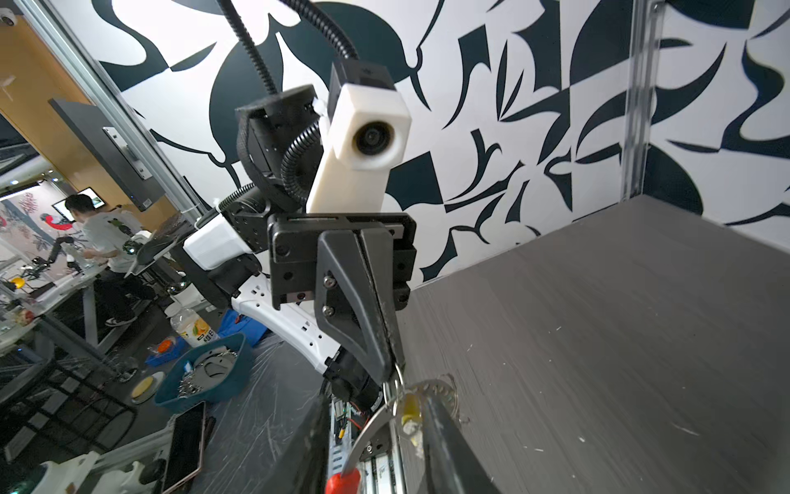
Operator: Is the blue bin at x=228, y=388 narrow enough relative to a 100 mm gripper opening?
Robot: No
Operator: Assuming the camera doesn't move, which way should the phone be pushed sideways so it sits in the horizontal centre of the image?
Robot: Right
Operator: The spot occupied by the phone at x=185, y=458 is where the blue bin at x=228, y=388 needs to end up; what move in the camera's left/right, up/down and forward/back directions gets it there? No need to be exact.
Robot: Left 37 mm; down 91 mm; back 103 mm
